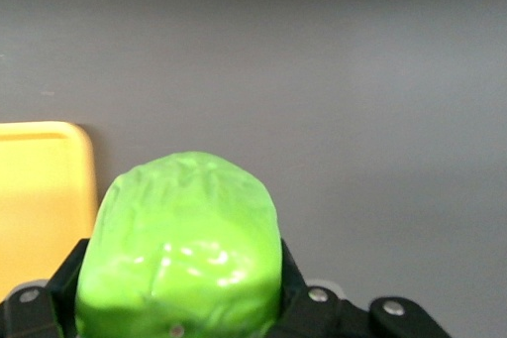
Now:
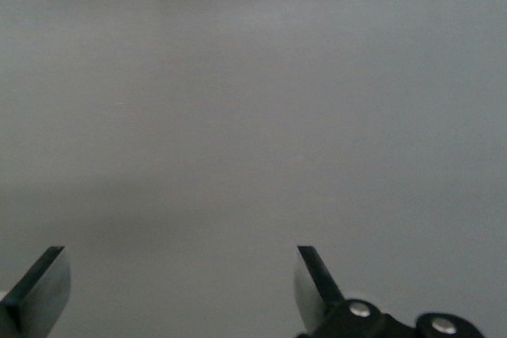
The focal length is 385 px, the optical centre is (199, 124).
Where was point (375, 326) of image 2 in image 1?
on the gripper
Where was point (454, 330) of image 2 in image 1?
on the gripper
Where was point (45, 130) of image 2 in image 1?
hidden
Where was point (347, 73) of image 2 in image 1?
out of view
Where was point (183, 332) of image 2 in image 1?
out of view
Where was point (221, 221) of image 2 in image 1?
hidden
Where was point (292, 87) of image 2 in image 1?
out of view
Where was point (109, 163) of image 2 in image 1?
[285, 233]
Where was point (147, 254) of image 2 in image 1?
out of view
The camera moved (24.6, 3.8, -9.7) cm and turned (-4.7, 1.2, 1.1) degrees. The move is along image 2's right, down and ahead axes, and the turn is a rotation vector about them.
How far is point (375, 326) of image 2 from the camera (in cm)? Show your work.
Match in image 1: it moves with the camera, so can't triangulate
Estimated depth ≈ 9.7 cm
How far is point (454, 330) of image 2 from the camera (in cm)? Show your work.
Match in image 1: it moves with the camera, so can't triangulate
Estimated depth ≈ 9.2 cm
